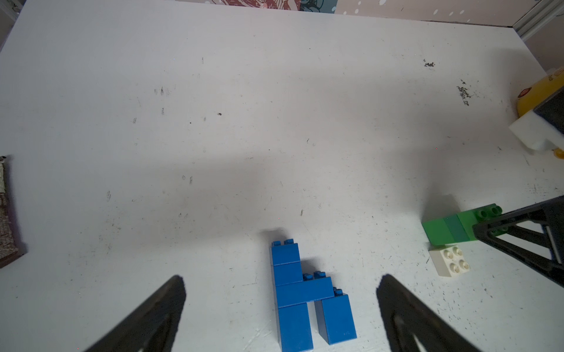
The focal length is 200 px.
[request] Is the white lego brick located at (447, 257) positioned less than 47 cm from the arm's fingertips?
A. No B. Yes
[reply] B.
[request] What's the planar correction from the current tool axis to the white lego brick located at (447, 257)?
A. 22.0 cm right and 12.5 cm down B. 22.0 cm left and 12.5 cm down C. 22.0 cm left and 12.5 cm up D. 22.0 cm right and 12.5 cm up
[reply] A.
